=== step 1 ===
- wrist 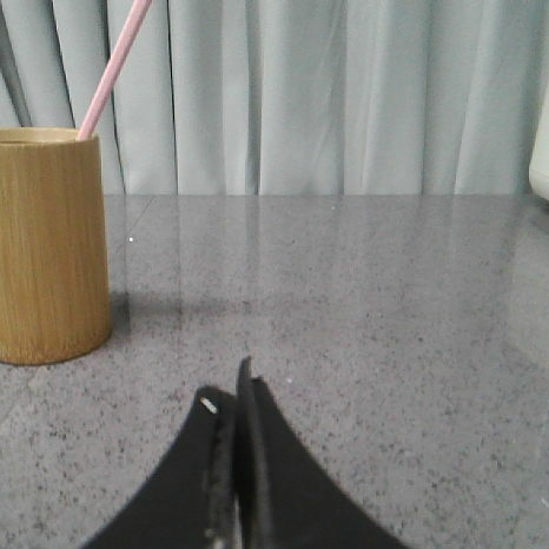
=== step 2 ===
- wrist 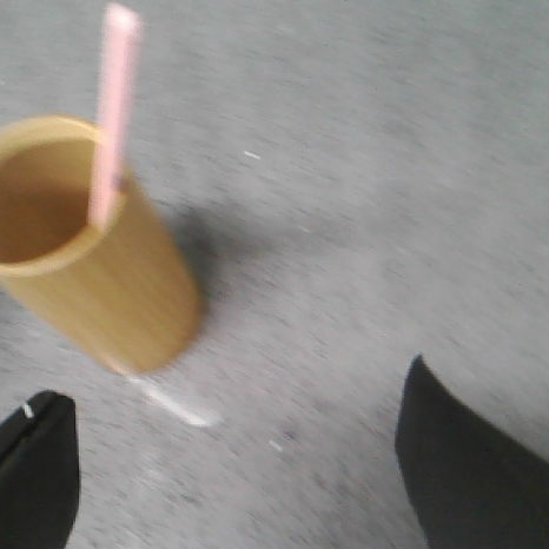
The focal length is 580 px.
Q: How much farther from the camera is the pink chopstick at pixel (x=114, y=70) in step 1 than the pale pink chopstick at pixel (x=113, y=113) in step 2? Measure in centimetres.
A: 12.2 centimetres
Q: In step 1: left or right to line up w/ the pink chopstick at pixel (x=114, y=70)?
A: left
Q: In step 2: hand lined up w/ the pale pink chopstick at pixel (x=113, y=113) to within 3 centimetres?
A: no
